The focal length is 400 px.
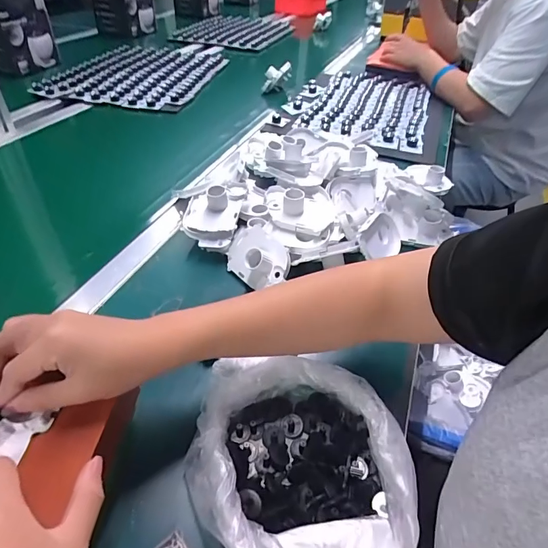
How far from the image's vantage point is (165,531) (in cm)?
29.9

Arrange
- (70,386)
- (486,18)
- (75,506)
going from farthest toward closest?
(486,18) > (70,386) > (75,506)

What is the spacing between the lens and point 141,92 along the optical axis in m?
0.911

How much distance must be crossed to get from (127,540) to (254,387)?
0.145 metres

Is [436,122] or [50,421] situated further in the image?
[436,122]

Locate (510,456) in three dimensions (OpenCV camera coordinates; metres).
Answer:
(0.137, 0.106, 0.231)

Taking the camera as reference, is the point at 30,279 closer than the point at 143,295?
No

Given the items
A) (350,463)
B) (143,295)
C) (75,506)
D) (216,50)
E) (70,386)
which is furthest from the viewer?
(216,50)

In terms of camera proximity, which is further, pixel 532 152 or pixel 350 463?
pixel 532 152

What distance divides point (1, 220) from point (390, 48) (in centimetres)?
105.3

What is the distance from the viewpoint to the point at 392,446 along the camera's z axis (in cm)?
32.8

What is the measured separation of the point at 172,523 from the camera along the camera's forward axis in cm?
30.4

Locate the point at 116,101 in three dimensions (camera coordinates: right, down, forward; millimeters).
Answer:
(-349, -382, 881)

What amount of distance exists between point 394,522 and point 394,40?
1.173m

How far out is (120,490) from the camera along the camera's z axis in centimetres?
32.3

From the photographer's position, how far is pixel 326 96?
926 millimetres

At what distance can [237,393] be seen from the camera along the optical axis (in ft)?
1.152

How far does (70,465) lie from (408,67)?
1.167 metres

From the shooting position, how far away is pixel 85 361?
0.870 ft

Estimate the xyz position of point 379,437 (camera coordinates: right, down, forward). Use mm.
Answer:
(88, 136, 332)

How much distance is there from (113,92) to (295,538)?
0.937 metres

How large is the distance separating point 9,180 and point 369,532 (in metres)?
0.888

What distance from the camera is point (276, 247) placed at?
1.555 feet
